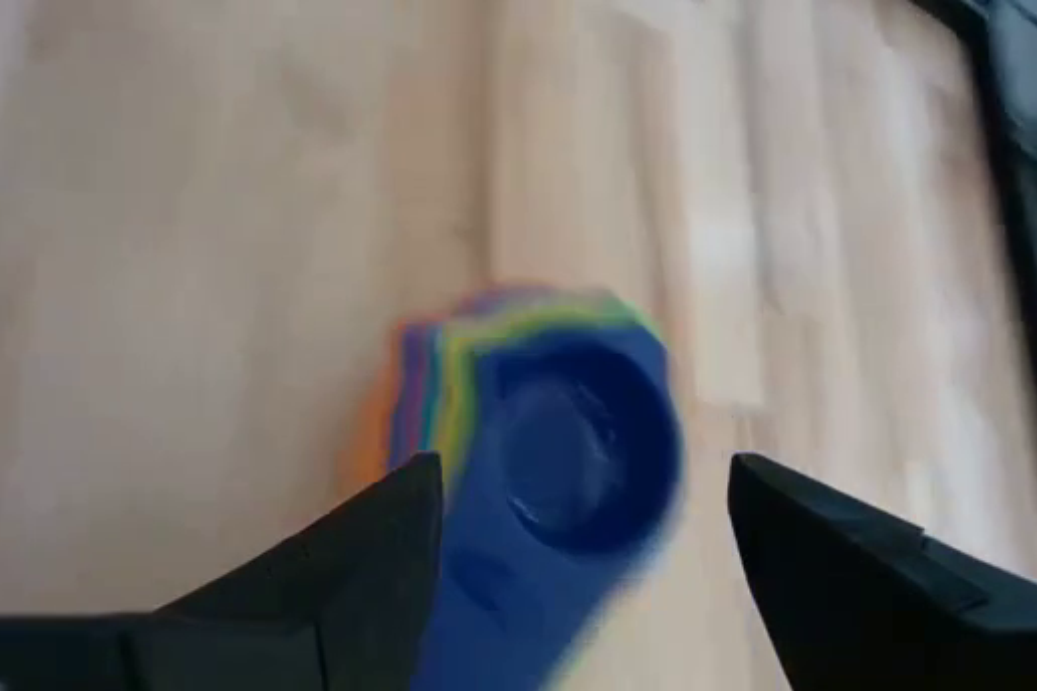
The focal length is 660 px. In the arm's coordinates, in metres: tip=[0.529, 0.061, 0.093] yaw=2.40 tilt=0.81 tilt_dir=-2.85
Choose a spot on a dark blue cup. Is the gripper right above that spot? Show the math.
Dark blue cup: pixel (579, 452)
Going straight down, the gripper lands at: (515, 493)
Offset right in the image ~ 0.020 m
Offset up in the image ~ 0.011 m
Image right, in the arm's axes = (cos(yaw), sin(yaw)) = (cos(2.40), sin(2.40)) = (-0.737, 0.675)
Image up, in the arm's axes = (-sin(yaw), cos(yaw)) = (-0.675, -0.737)
Move = offset right * image right + offset up * image up = 0.020 * (-0.737, 0.675) + 0.011 * (-0.675, -0.737) = (-0.022, 0.005) m
Target = tip + move = (0.529, 0.061) + (-0.022, 0.005) = (0.507, 0.066) m
Distance to move = sqrt((-0.022)**2 + 0.005**2) = 0.023 m
Lined up (within 0.02 m)? 0.023 >= 0.02, so no
